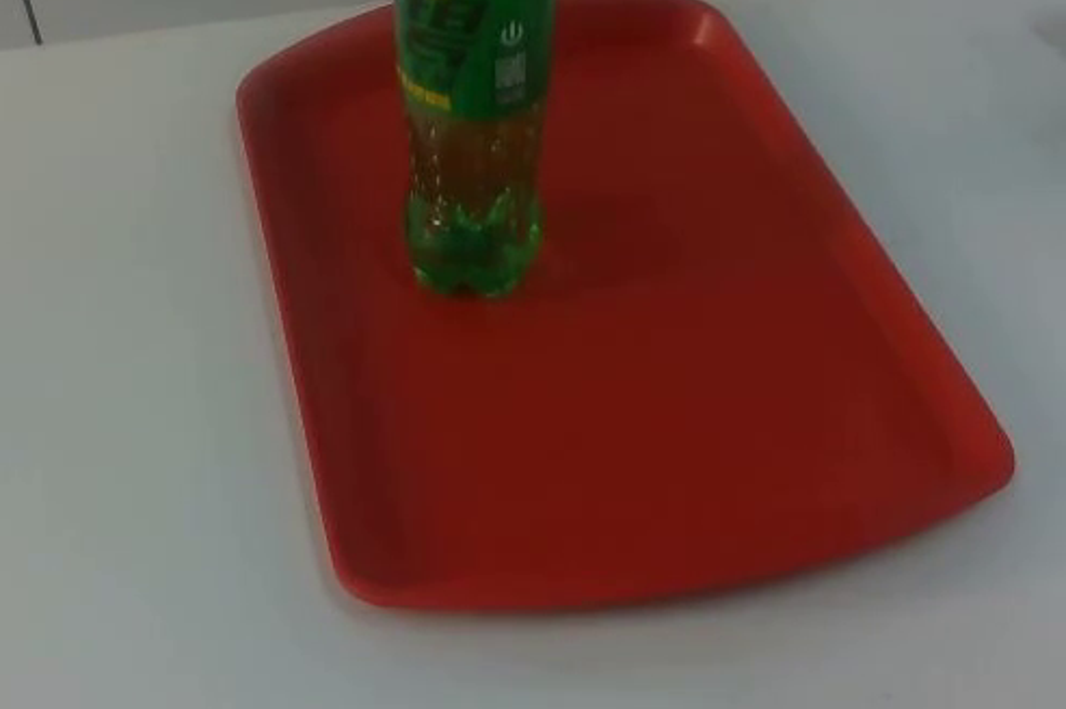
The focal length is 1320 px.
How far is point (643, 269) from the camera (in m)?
0.58
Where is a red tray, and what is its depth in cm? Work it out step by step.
Position in the image: (716, 396)
Edges: (291, 353), (871, 232)
Span in pixels = sqrt((871 - 291)**2 + (353 - 232)**2) = 592 px
True span ~ 25.7 cm
Depth = focal length * true span / span in pixels = 1320 * 25.7 / 592 = 57.3 cm
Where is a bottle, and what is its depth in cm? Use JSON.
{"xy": [472, 7], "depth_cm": 46.5}
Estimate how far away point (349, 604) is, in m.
0.48
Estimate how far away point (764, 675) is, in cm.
45.2
